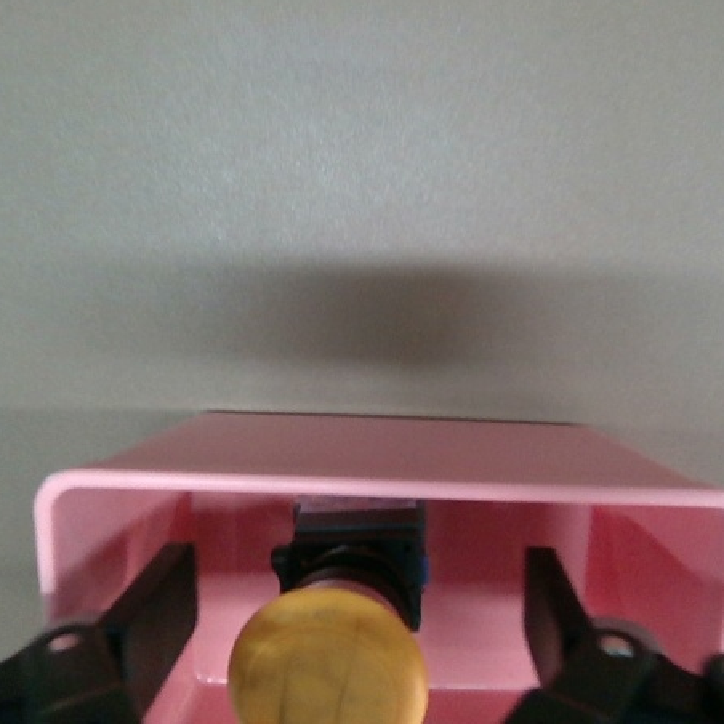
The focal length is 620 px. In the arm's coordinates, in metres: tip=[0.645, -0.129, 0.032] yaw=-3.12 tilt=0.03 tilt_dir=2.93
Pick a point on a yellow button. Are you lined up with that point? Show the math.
Yellow button: at (325, 668)
Where the gripper would land: (365, 567)
Offset right in the image ≈ -0.006 m
Offset up in the image ≈ 0.005 m (measured parallel to the ground, though from here the point appears below the landing spot)
Image right, in the arm's axes = (cos(yaw), sin(yaw)) = (cos(-3.12), sin(-3.12)) = (-1.000, -0.022)
Image up, in the arm's axes = (-sin(yaw), cos(yaw)) = (0.022, -1.000)
Move = offset right × image right + offset up × image up = -0.006 × (-1.000, -0.022) + 0.005 × (0.022, -1.000) = (0.006, -0.005) m
Target = tip + move = (0.645, -0.129) + (0.006, -0.005) = (0.651, -0.134) m
Distance to move = √(0.006² + (-0.005)²) = 0.008 m
Lined up (within 0.02 m)? 0.008 < 0.02, so yes
